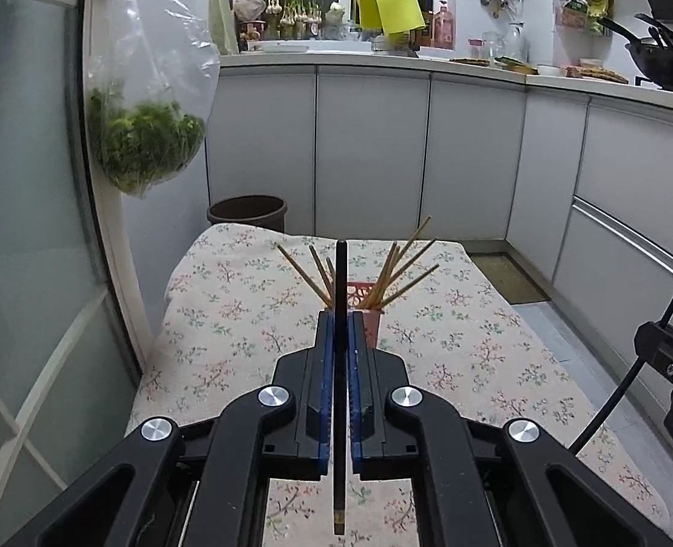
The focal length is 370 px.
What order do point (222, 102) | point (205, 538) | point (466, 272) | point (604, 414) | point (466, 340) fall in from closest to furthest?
point (205, 538) → point (604, 414) → point (466, 340) → point (466, 272) → point (222, 102)

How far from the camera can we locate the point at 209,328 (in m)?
0.574

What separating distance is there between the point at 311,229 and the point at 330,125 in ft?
1.293

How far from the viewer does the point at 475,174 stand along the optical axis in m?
1.326

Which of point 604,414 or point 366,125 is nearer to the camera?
point 604,414

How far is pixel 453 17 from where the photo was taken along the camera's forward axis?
1.487 m

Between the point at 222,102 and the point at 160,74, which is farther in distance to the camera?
the point at 222,102

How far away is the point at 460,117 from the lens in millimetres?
1215

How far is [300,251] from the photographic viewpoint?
32.12 inches

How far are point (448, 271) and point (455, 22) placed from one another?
4.846ft

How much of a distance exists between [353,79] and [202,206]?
685mm

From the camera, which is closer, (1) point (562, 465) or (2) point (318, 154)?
(1) point (562, 465)

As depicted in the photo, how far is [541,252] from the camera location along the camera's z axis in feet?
3.953

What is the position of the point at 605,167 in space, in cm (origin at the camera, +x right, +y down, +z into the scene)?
(75.9, -27.5, 82.3)

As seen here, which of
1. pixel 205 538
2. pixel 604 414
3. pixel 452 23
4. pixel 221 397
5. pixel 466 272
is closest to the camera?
pixel 205 538

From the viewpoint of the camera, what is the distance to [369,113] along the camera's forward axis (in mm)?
1199

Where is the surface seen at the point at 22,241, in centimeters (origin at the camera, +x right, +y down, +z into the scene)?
(-30.1, -2.0, 26.3)

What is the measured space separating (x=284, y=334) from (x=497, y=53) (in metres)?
1.559

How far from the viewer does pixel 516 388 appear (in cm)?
46.7

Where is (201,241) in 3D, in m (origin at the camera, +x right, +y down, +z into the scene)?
(-0.289, -0.064, 0.761)

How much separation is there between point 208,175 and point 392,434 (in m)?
1.350

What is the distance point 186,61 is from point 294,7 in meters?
1.516

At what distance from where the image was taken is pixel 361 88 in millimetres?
1157
